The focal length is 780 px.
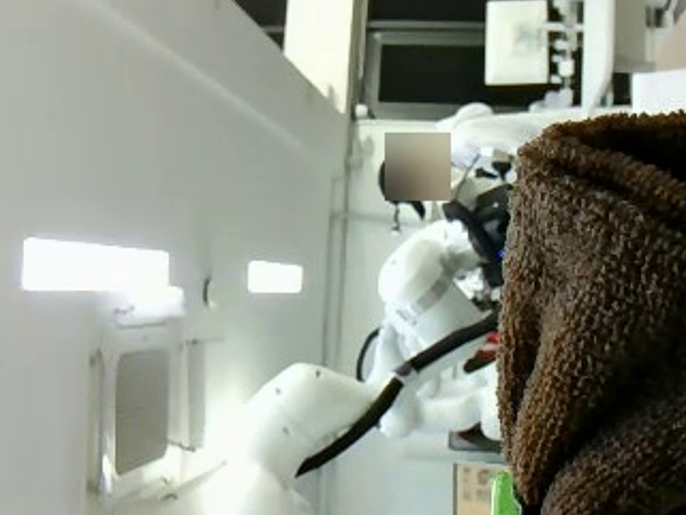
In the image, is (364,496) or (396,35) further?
(396,35)

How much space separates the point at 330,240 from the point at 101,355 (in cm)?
317.9

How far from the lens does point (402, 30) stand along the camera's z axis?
19.721ft

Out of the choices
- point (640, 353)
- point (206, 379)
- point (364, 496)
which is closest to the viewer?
point (640, 353)

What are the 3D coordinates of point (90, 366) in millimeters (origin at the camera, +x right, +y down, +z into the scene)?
(-940, 395, 2778)

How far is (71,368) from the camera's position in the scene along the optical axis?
2.653 meters

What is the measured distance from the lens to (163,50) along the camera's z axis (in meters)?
3.224

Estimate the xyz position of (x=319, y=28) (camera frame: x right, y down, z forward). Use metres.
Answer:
(-0.191, -1.701, 5.645)

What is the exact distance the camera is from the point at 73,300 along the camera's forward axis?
2.663 meters

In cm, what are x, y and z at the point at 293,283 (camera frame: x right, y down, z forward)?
(-32.8, 16.7, 513.8)

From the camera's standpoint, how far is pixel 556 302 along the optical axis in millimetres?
112

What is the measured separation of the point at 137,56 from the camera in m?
3.018

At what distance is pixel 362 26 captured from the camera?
590.7 centimetres

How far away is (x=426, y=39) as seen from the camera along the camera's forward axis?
6.001 meters

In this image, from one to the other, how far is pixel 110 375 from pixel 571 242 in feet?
9.810

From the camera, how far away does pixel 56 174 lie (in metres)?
2.533

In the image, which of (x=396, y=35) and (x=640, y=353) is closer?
(x=640, y=353)

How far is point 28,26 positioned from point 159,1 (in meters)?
0.938

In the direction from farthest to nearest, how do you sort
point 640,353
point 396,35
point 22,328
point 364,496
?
point 396,35 → point 364,496 → point 22,328 → point 640,353

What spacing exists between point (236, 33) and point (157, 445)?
213.6 cm

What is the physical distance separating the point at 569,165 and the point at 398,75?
610.4cm

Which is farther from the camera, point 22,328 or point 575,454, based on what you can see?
point 22,328

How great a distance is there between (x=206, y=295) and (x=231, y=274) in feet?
1.087
